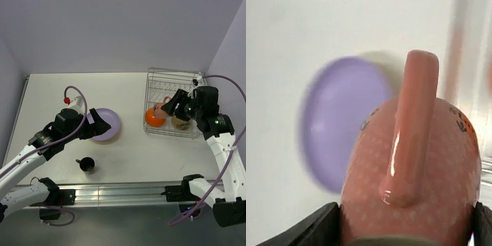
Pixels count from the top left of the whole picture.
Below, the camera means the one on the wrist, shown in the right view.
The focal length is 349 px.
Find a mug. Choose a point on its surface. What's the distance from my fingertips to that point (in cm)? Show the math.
Where the fingertips would meet: at (405, 213), depth ≈ 14.9 cm
Mug: at (410, 180), depth ≈ 12.1 cm
Forward = object depth − fingertip depth = 12.1 − 14.9 = -2.8 cm
Right of the fingertips ≈ 0.2 cm
Down from the fingertips ≈ -1.5 cm
Straight-line distance = √(forward² + right² + down²) = √((-2.8)² + 0.2² + (-1.5)²) = 3.2 cm
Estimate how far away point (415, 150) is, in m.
0.126
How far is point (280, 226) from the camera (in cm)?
65.3
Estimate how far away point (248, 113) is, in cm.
72.0
